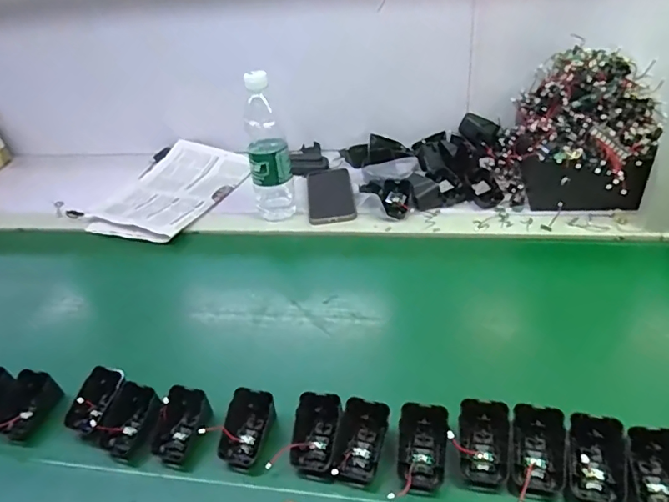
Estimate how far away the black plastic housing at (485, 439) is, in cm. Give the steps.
Opposite edges: (485, 401), (482, 489)
True size ≈ 8.0 cm
Size in the image = √((485 - 482)² + (489 - 401)²) = 88 px
Focal length ≈ 490 px
Distance from the camera = focal length · true size / size in the image = 490 · 8.0 / 88 = 44.5 cm
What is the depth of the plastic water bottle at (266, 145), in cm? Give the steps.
Opposite edges: (257, 69), (279, 220)
True size ≈ 23.9 cm
Size in the image = √((279 - 257)² + (220 - 69)²) = 153 px
Distance from the camera = focal length · true size / size in the image = 490 · 23.9 / 153 = 76.5 cm
